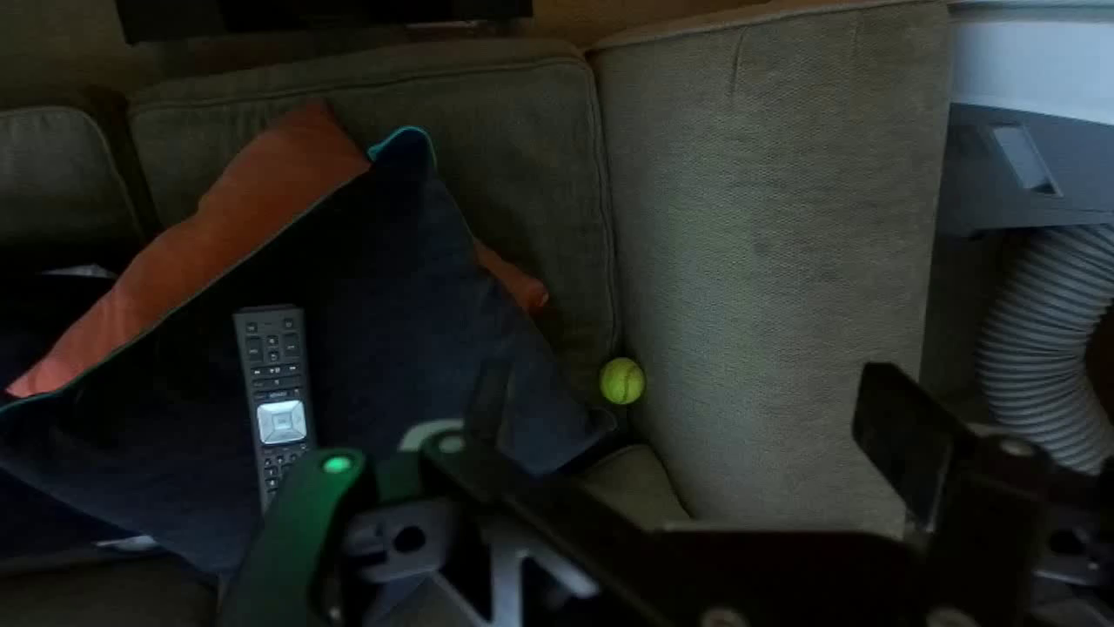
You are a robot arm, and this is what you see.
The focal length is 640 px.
In reality, the tennis ball is 6.2 cm wide.
From where the picture was taken, the tennis ball is about 85.3 cm away.
Measured from the camera, the remote is 50.1 cm away.
